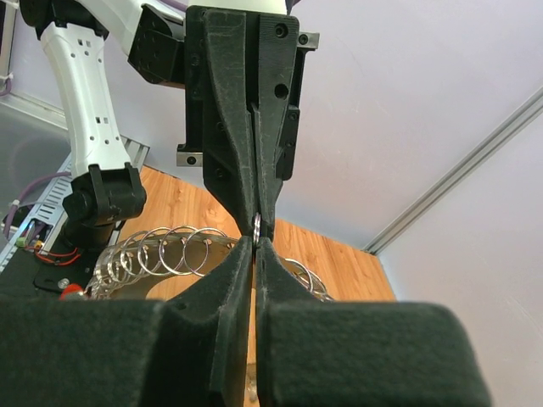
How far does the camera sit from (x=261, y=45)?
6.91 inches

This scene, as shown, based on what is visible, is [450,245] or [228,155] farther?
[450,245]

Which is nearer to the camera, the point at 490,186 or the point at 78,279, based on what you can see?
the point at 78,279

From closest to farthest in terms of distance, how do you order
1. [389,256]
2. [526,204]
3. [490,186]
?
[526,204] → [490,186] → [389,256]

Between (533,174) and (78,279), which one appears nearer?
(78,279)

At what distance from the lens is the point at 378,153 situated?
82.5 cm

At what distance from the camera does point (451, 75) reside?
71.3cm

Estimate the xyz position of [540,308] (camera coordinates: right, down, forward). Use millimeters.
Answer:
(520, 204, 625)

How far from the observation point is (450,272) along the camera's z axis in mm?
804

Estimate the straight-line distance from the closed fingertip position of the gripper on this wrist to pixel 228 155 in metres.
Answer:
0.064

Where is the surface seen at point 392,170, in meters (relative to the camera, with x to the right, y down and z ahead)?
(0.323, -0.082, 0.862)

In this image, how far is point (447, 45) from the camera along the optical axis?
2.207 feet

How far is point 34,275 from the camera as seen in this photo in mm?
431

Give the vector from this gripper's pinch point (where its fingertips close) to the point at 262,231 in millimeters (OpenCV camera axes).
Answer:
(4, -6, 3)

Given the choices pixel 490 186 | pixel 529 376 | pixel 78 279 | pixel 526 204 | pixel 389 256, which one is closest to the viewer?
pixel 78 279

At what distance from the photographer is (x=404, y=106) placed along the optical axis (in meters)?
0.750

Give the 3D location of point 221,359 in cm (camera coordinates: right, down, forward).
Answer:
(-0.8, 2.6, 5.5)

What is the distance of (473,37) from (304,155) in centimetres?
42.3

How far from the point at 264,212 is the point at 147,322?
122 mm

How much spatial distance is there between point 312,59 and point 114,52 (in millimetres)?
387

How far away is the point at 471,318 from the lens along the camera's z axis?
72.5cm

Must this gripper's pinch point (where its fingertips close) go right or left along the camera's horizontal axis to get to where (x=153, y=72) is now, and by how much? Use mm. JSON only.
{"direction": "left", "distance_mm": 99}

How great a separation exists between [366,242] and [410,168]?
11.15 inches

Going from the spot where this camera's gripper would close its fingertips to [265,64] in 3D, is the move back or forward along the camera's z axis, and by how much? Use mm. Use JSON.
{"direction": "forward", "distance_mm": 26}

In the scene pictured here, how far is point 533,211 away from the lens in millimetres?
695

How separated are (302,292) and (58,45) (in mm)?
476

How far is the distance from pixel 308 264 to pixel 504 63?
24.27 inches
